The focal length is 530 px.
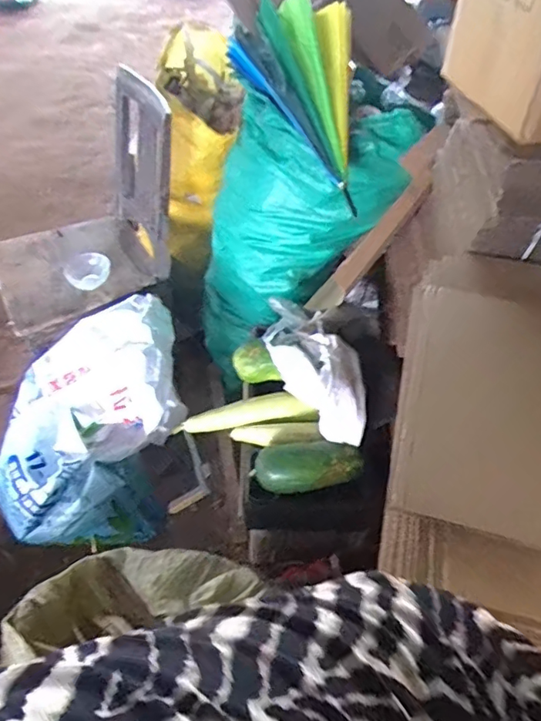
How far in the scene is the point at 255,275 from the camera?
1.44 meters

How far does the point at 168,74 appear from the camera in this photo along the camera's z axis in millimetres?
1336

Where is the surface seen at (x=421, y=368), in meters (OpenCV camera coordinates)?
(0.215, 0.012, 0.756)

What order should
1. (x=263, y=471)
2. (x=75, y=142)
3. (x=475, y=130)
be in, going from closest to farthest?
(x=475, y=130)
(x=263, y=471)
(x=75, y=142)

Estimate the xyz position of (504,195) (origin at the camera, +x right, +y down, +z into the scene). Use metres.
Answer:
(0.361, -0.255, 0.819)

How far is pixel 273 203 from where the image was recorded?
4.241 ft

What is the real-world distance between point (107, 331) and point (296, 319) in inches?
17.79

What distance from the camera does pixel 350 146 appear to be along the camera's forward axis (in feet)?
3.84

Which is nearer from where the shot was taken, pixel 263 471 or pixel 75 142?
pixel 263 471

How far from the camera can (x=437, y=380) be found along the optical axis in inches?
29.99

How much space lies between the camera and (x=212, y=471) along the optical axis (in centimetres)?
143.6

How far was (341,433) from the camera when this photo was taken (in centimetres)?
108.9

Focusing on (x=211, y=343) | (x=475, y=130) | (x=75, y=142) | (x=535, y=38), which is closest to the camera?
(x=535, y=38)

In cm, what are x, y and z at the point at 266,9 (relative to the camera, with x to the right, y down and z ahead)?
(-0.9, -76.2, 115.4)

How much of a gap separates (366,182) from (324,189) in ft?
0.31

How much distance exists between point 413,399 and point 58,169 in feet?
5.73

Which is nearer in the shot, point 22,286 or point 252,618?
point 252,618

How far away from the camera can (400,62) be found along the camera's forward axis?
1.71m

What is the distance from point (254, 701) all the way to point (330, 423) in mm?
915

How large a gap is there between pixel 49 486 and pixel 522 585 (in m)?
0.97

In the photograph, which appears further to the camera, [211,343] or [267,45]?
[211,343]

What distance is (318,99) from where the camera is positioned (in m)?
1.18

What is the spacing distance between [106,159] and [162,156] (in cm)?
84.0
